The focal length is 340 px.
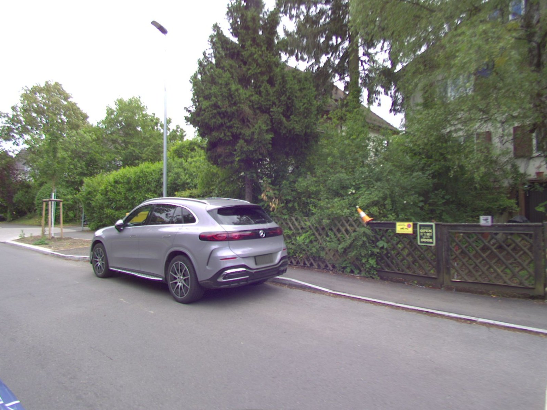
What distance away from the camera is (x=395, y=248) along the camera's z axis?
669cm

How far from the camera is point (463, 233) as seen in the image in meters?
6.00

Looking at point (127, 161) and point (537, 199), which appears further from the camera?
point (127, 161)

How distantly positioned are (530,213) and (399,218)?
1057 cm

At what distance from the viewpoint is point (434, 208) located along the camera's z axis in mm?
9811

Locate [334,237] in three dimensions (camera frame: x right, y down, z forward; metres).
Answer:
(1.30, 0.69, 7.40)

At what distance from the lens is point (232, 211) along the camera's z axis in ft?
17.6

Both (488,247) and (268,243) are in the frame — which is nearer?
(268,243)

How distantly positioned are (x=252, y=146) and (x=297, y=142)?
3.98 feet

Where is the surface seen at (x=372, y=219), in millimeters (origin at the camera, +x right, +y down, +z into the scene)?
(1977, 286, 6950)

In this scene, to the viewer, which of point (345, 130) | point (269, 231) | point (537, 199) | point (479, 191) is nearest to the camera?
point (269, 231)

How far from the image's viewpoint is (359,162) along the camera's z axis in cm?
832

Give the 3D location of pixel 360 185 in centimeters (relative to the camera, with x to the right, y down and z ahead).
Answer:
(210, -47, 841)

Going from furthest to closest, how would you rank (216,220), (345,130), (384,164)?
(345,130)
(384,164)
(216,220)

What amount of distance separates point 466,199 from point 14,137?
4288 cm

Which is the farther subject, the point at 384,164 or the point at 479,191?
the point at 479,191

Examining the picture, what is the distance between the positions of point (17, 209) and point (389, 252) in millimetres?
42559

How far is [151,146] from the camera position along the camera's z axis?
32.1 meters

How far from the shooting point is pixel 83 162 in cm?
3027

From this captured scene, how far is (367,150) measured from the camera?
29.6 ft

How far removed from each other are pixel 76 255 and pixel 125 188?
937 centimetres

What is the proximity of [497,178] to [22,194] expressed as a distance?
1577 inches

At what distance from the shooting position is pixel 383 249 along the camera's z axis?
22.3ft
